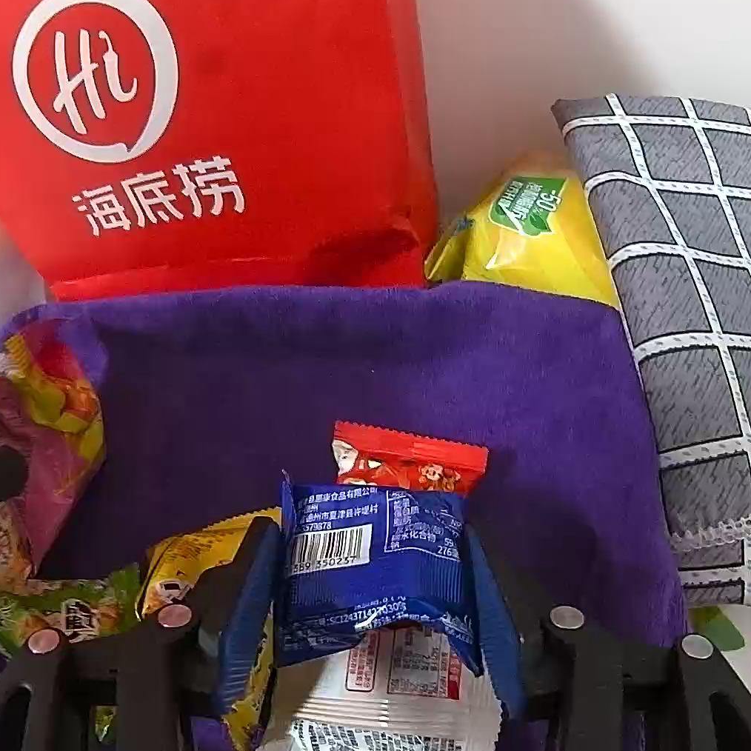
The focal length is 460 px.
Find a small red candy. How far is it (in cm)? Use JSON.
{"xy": [411, 461], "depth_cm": 15.4}
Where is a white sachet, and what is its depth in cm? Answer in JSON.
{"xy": [378, 746], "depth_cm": 10.3}
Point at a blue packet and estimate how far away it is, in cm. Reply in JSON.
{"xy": [374, 561], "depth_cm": 9.8}
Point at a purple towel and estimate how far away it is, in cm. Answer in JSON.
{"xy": [363, 369], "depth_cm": 19.6}
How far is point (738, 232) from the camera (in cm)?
14.4
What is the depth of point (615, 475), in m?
0.13
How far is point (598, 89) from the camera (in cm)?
18.9
